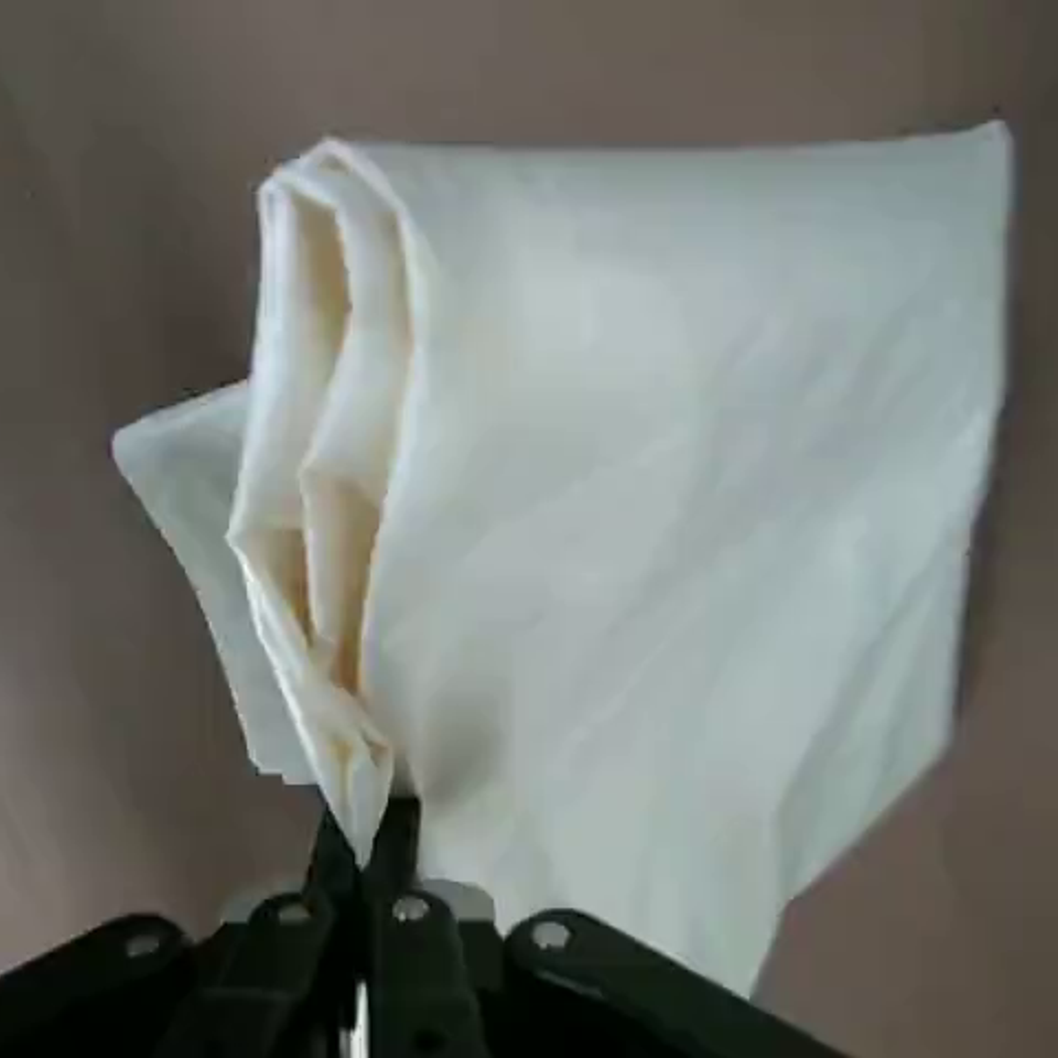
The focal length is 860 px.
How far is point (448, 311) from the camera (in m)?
0.145
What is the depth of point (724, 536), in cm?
22.2
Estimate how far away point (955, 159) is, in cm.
27.6
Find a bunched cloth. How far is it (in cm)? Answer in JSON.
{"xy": [644, 488], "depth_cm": 19.2}
